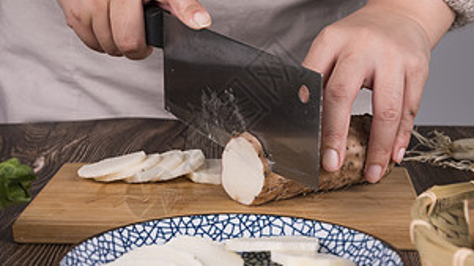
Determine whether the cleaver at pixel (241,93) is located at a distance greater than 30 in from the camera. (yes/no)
yes
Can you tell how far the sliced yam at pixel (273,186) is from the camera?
Its depth is about 96.5 cm.
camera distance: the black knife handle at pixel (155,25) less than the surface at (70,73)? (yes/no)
yes
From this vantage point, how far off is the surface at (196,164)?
It's roughly 102.4 cm from the lens.
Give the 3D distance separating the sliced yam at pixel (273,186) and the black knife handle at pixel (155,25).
Around 15.1 cm.
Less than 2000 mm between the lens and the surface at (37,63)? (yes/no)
yes
